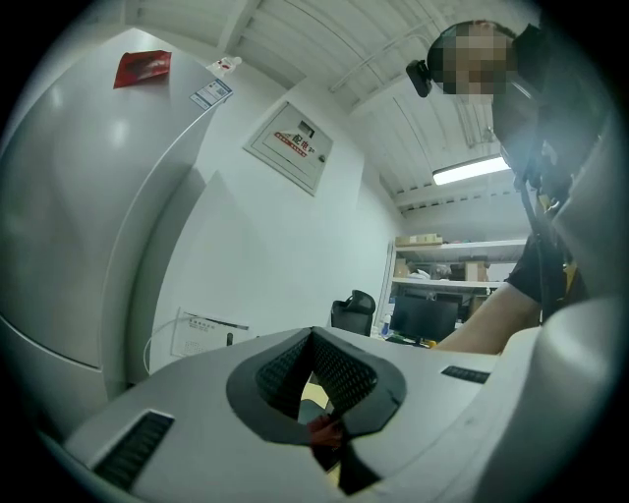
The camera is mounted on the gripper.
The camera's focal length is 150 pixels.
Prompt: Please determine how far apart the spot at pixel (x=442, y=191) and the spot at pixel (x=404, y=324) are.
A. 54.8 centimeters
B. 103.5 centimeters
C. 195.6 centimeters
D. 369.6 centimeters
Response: C. 195.6 centimeters

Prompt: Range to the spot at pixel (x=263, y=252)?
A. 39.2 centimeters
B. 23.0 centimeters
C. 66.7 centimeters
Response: C. 66.7 centimeters

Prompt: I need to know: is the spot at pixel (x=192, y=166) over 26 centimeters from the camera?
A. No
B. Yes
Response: B. Yes

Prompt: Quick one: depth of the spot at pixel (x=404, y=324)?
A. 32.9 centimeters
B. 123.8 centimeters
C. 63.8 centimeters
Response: B. 123.8 centimeters

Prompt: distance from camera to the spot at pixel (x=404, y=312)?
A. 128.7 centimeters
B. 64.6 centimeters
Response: A. 128.7 centimeters

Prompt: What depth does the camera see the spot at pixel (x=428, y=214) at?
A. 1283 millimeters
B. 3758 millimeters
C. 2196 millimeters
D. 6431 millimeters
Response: C. 2196 millimeters

